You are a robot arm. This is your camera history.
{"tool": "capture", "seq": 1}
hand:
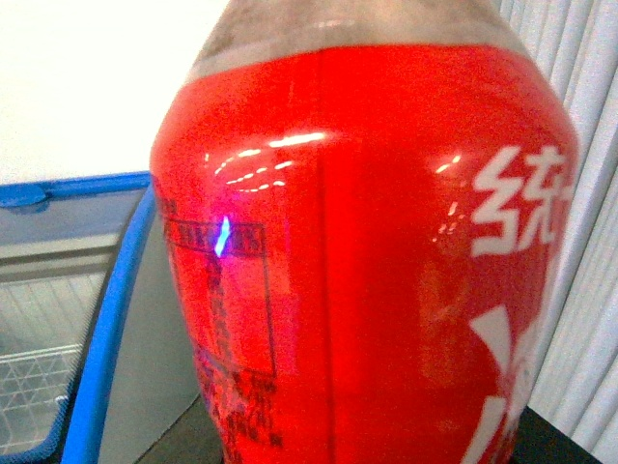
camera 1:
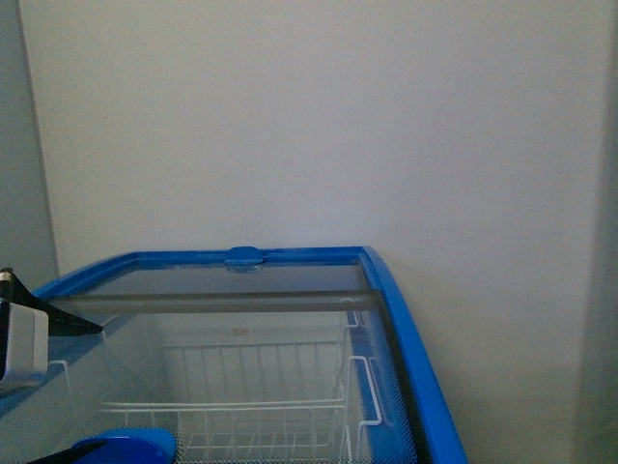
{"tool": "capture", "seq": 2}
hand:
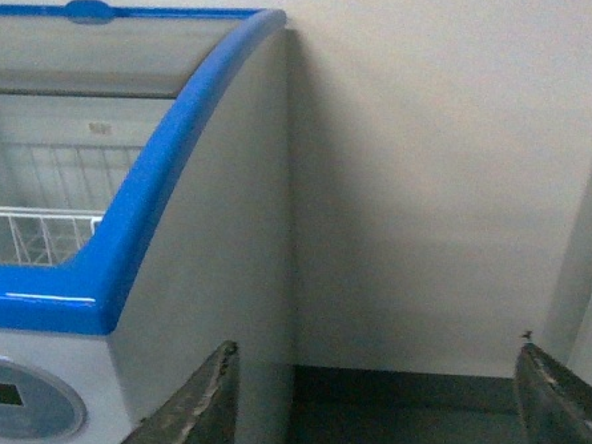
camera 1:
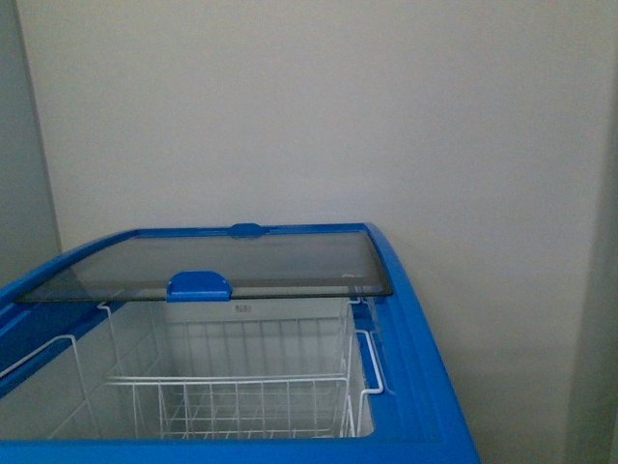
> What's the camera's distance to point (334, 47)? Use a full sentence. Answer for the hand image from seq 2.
The distance from the camera to point (334, 47) is 67.0 cm.
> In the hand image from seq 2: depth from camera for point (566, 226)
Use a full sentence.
The camera sees point (566, 226) at a depth of 75.1 cm.
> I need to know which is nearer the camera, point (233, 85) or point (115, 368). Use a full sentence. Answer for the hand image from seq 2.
Between point (233, 85) and point (115, 368), the lens is nearest to point (115, 368).
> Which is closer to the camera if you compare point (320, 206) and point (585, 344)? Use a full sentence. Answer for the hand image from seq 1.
Between point (320, 206) and point (585, 344), the one closer to the camera is point (320, 206).
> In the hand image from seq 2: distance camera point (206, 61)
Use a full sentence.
Point (206, 61) has a depth from the camera of 45.0 cm.
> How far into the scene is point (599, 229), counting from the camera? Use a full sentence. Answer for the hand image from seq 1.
The z-distance from the camera to point (599, 229) is 35.4 cm.
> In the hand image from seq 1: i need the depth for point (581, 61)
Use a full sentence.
Seen from the camera, point (581, 61) lies at a depth of 34.7 cm.
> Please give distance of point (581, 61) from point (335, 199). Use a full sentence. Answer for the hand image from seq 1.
Measured point to point, point (581, 61) and point (335, 199) are 40.2 cm apart.
